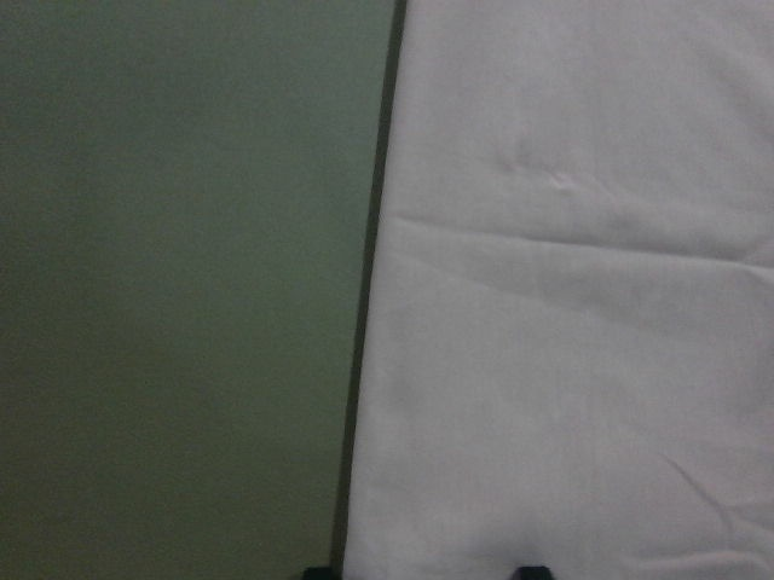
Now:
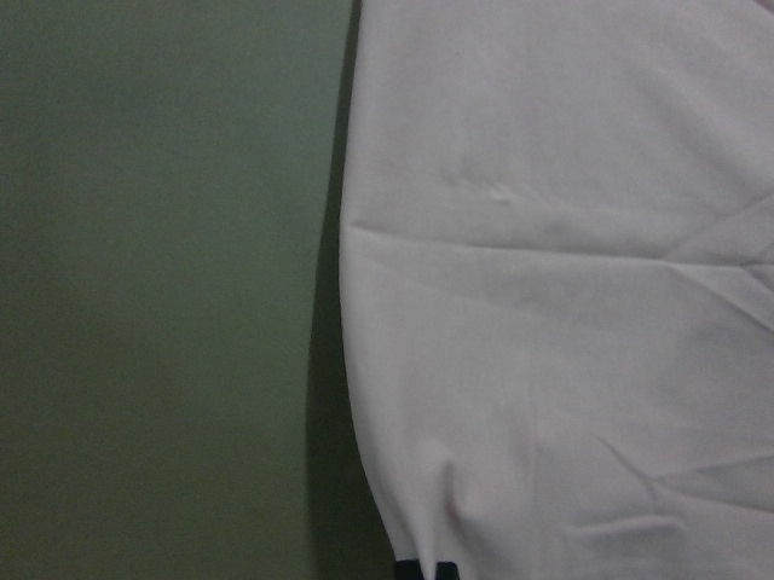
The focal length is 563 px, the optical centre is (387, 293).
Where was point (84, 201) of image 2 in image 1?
[126, 195]
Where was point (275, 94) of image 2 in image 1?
[325, 82]
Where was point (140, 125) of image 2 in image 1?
[185, 114]
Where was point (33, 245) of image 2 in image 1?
[73, 242]
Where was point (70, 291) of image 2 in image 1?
[112, 291]
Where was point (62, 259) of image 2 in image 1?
[103, 256]
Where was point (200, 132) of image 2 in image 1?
[247, 122]
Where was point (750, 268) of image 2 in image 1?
out of view
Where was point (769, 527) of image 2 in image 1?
out of view
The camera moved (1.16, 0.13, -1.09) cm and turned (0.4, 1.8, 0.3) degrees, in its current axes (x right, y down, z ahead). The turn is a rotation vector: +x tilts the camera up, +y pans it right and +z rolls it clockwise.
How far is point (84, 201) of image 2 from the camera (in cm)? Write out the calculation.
Match in image 1: (126, 195)
Lens distortion: small
Corrected for the turn = (126, 195) rotated by (-0.4, -1.8, -0.3) degrees = (104, 199)
Parallax in x = 104 - 84 = 20 px
Pixels from centre = 104 - 387 = -283 px
Depth = (focal length * move right - pixels from centre * move ahead) / parallax = (563 * 1.16 - (-283) * (-1.09)) / 20 = (653.08 - 308.47) / 20 = 344.61 / 20 = 17.2 cm
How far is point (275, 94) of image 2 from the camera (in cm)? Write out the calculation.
Match in image 1: (325, 82)
Lens distortion: small
Corrected for the turn = (325, 82) rotated by (-0.4, -1.8, -0.3) degrees = (306, 86)
Parallax in x = 306 - 275 = 31 px
Pixels from centre = 306 - 387 = -81 px
Depth = (focal length * move right - pixels from centre * move ahead) / parallax = (563 * 1.16 - (-81) * (-1.09)) / 31 = (653.08 - 88.29) / 31 = 564.79 / 31 = 18.2 cm
